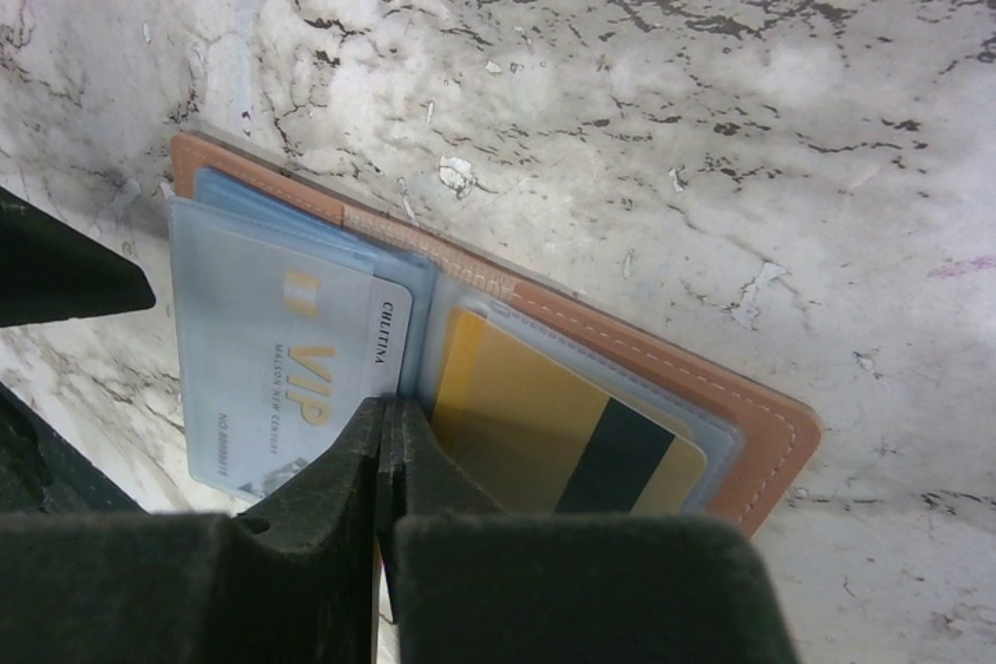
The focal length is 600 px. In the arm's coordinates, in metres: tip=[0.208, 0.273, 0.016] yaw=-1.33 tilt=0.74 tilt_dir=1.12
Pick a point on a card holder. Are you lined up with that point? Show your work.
Card holder: pixel (778, 425)
Going straight down, the gripper lands at: (405, 399)
Error right in the picture ≈ 0.080 m
Error up in the picture ≈ 0.023 m, ignoring height (the point only appears below the landing spot because of the viewpoint)
Picture right, in the arm's axes = (cos(yaw), sin(yaw)) = (cos(-1.33), sin(-1.33)) = (0.238, -0.971)
Picture up, in the arm's axes = (-sin(yaw), cos(yaw)) = (0.971, 0.238)
Move = error right · picture right + error up · picture up = 0.080 · (0.238, -0.971) + 0.023 · (0.971, 0.238) = (0.041, -0.072) m
Goal = tip + move = (0.208, 0.273) + (0.041, -0.072) = (0.249, 0.201) m
Length of the move = √(0.041² + (-0.072)²) = 0.083 m
Lined up (within 0.02 m)? 0.083 ≥ 0.02, so no
